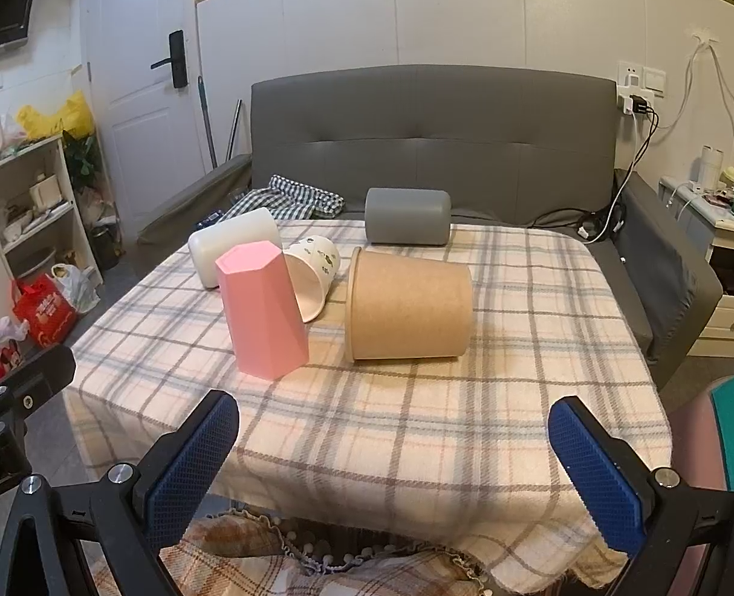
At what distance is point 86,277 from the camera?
140.1cm

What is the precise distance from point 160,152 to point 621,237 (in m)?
1.847

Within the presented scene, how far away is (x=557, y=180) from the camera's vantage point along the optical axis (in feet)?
2.965

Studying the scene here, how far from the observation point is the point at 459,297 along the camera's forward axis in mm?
253

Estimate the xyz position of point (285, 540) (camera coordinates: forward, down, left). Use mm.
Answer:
(304, 237, 84)

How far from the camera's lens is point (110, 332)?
0.357m

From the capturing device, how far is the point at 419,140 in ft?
3.240

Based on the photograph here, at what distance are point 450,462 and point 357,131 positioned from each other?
3.360 ft

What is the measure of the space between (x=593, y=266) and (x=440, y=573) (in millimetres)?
374

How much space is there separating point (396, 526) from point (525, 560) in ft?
0.343

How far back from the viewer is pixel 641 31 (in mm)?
664

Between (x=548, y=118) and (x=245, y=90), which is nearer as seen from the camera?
(x=548, y=118)

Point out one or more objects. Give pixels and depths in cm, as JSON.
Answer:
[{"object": "worktop", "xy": [456, 425], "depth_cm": 23.7}, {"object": "brown paper cup", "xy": [408, 306], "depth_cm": 25.2}]

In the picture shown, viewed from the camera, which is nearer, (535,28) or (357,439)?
(357,439)

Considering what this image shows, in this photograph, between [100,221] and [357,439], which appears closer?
[357,439]

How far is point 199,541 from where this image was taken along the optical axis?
0.235 metres

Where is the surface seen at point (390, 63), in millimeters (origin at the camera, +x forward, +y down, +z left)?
(1000, -731, -60)

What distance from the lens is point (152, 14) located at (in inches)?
42.08
